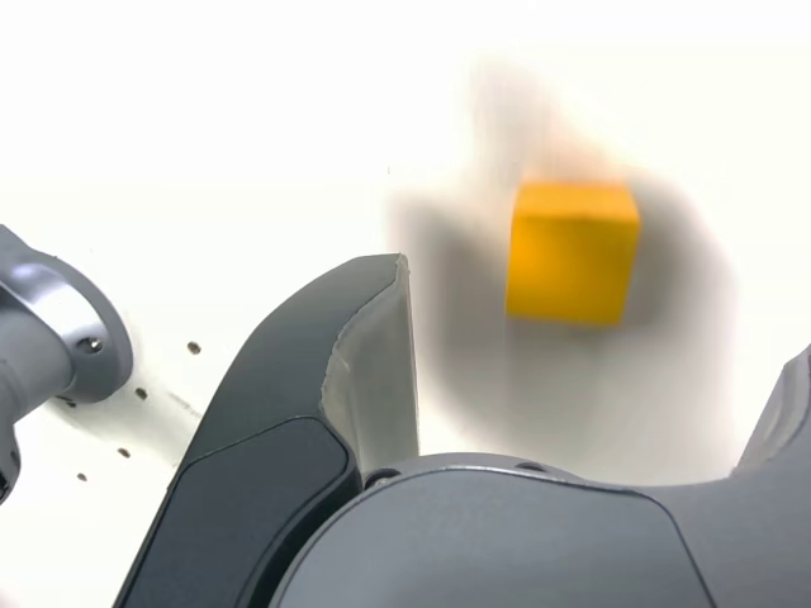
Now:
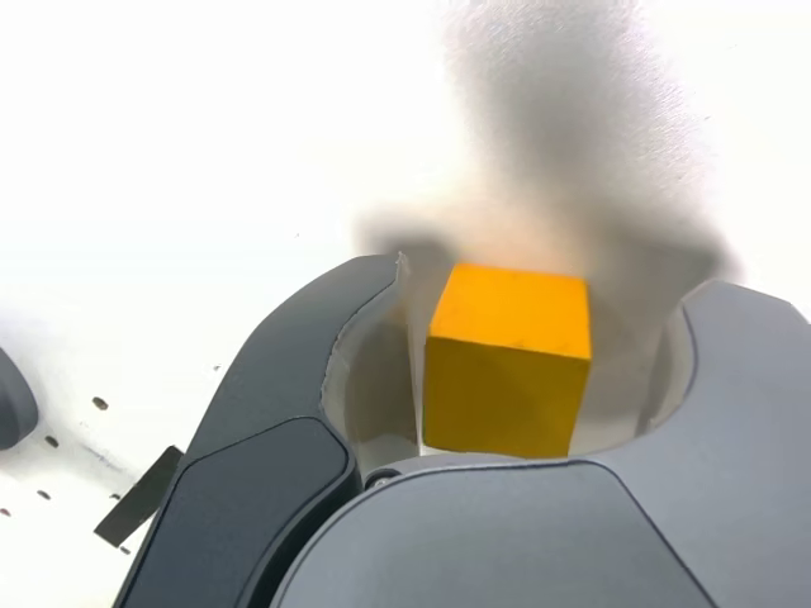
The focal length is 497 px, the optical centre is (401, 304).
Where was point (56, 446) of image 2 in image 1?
[144, 398]
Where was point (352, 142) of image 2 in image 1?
[442, 86]
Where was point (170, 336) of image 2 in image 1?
[268, 273]
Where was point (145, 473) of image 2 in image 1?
hidden
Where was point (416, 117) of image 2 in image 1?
[493, 62]
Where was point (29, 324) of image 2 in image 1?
[139, 275]
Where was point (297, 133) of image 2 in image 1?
[397, 82]
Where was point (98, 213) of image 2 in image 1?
[219, 164]
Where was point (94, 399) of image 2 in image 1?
[189, 344]
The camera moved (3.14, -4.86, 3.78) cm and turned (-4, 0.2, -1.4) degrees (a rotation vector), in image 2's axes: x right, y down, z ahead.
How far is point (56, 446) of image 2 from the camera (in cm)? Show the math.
Same point in image 1: (144, 398)
Lens distortion: small
Without the rotation = (144, 398) rotated by (4, -0.2, 1.4) degrees = (143, 356)
Disparity in y = 356 − 446 = -90 px
Pixels from centre = 356 − 304 = 52 px
Depth = (focal length × move down − pixels from centre × move ahead) ÷ disparity = (497 × (-4.86) − 52 × 3.78) ÷ (-90) = (-2415.42 − 196.56) ÷ (-90) = -2611.98 ÷ (-90) = 29.0 cm
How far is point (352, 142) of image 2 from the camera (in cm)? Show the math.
Same point in image 1: (442, 86)
Lens distortion: small
Without the rotation = (442, 86) rotated by (4, -0.2, 1.4) degrees = (448, 44)
Disparity in y = 44 − 142 = -98 px
Pixels from centre = 44 − 304 = -260 px
Depth = (focal length × move down − pixels from centre × move ahead) ÷ disparity = (497 × (-4.86) − (-260) × 3.78) ÷ (-98) = (-2415.42 − (-982.8)) ÷ (-98) = -1432.62 ÷ (-98) = 14.6 cm
